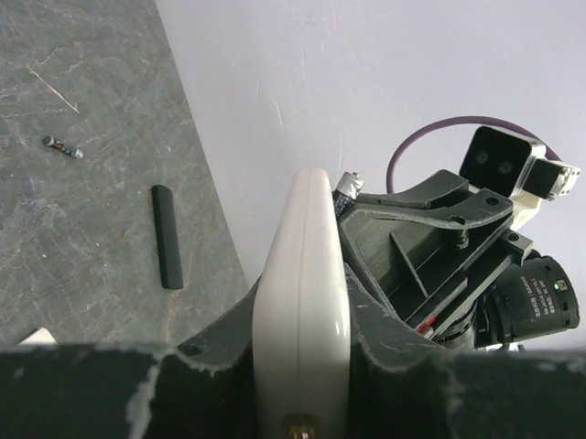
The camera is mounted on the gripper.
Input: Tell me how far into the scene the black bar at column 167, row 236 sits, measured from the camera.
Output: 0.56 m.
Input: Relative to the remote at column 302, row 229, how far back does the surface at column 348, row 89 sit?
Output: 0.67 m.
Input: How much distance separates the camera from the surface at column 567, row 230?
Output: 0.76 m.
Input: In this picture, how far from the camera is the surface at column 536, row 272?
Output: 0.28 m.
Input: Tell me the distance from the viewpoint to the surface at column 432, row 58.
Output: 0.75 m.
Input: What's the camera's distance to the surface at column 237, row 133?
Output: 0.82 m.
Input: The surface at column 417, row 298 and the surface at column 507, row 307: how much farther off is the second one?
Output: 0.06 m.
